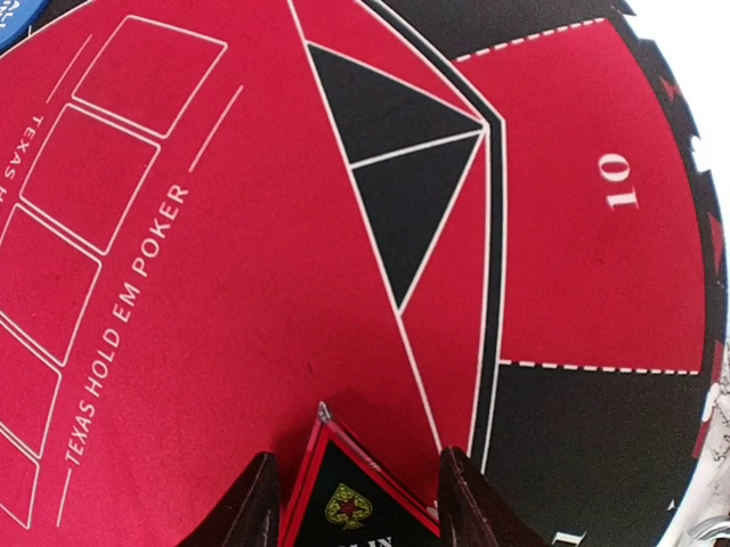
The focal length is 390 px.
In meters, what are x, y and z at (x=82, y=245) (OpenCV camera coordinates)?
(-0.080, -0.007, 0.096)

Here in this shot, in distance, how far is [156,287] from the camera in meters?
0.097

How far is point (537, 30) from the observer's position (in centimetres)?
10.8

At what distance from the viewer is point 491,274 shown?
0.332 ft

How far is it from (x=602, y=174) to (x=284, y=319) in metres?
0.105

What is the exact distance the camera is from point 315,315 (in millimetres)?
98

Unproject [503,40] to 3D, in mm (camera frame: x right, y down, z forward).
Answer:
(48, -75, 107)

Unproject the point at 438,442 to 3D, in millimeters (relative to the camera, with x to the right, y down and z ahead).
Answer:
(22, 46, 97)

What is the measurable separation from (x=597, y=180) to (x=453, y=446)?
0.090m

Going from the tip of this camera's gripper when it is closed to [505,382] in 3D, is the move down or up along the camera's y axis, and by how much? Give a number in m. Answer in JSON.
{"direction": "up", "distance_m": 0.021}

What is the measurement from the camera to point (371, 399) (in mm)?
97

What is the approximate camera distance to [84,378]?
93 millimetres

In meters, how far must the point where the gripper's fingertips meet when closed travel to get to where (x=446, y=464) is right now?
0.023

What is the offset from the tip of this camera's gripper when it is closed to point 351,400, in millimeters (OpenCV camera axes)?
(-2, -19, 4)

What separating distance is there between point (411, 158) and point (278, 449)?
8.5cm

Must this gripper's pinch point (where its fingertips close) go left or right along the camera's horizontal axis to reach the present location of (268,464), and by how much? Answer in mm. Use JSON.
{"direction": "left", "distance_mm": 22}

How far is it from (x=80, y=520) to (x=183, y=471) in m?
0.050

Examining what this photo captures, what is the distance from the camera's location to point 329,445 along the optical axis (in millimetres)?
92

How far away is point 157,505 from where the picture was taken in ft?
0.302

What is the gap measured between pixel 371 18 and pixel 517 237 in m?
0.080

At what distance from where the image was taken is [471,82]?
0.105 metres
